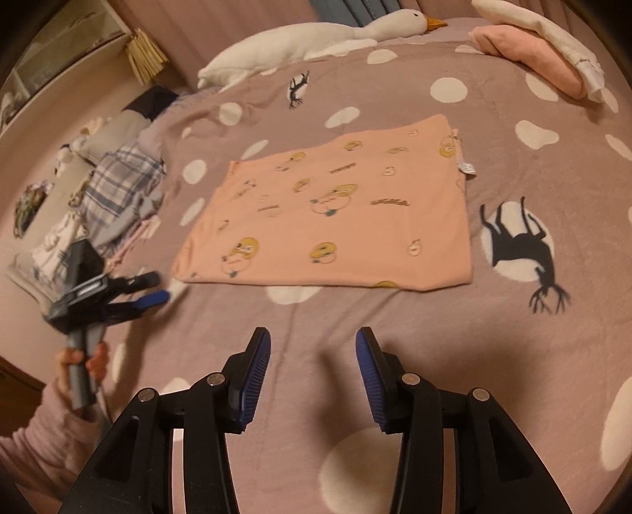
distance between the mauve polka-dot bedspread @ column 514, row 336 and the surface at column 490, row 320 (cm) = 2.0
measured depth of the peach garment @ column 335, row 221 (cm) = 22.9
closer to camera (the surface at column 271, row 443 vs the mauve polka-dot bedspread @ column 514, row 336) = mauve polka-dot bedspread @ column 514, row 336
